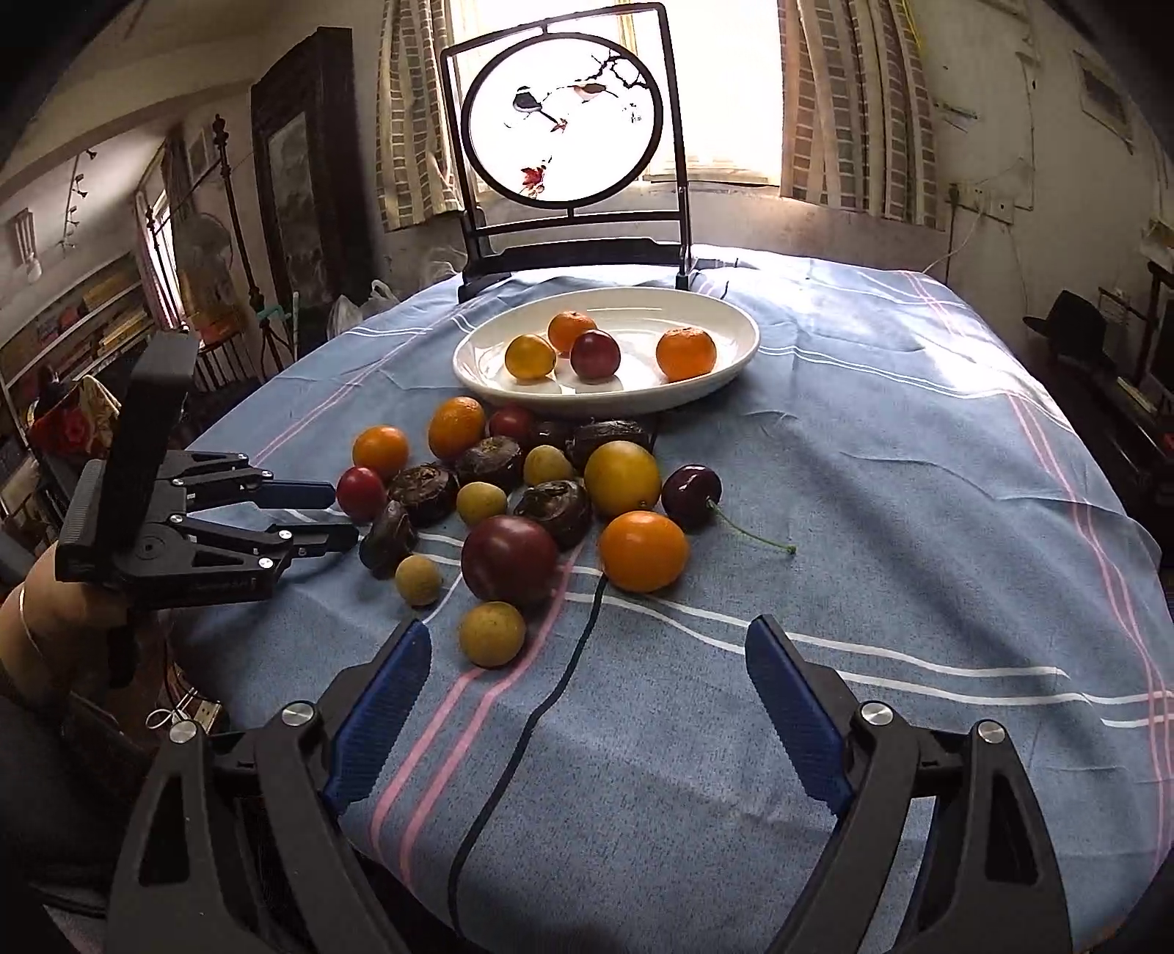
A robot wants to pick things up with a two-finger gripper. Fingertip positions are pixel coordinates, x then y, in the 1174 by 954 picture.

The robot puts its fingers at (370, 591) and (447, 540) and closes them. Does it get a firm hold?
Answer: No

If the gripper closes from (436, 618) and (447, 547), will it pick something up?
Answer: No

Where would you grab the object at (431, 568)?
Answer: [[379, 610], [461, 556]]

